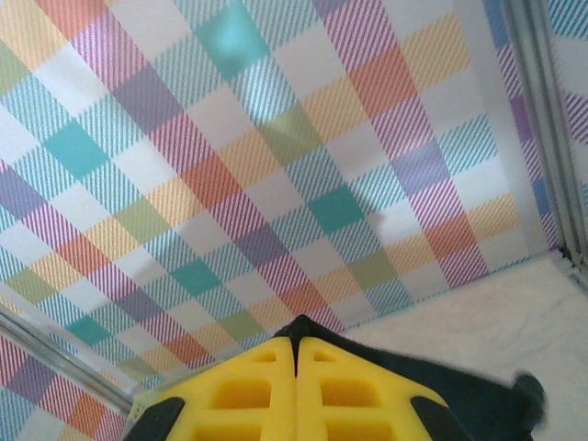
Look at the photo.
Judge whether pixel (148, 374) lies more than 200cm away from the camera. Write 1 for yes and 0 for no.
0
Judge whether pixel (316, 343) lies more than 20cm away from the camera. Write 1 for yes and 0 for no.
0
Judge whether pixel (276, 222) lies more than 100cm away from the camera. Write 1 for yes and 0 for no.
0
